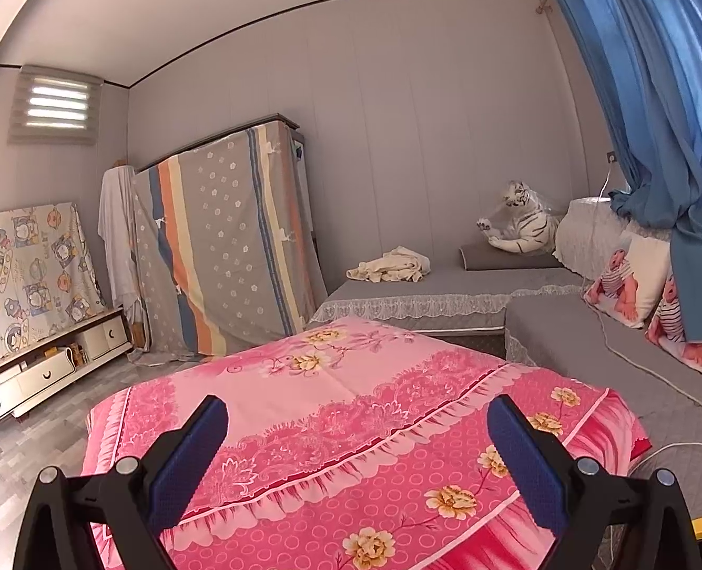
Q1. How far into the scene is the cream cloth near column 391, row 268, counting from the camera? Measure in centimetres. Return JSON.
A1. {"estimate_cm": 199.3}

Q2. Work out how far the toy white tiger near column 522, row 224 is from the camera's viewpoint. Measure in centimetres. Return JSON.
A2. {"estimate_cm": 198.4}

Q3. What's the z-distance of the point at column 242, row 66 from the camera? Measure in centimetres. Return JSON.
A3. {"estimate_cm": 235.7}

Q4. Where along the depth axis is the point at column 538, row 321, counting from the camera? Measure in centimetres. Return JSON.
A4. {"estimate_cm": 103.3}

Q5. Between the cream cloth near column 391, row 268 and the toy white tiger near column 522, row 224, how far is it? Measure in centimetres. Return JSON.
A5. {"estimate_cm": 99.2}

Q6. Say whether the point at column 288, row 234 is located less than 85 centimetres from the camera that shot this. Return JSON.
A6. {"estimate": false}

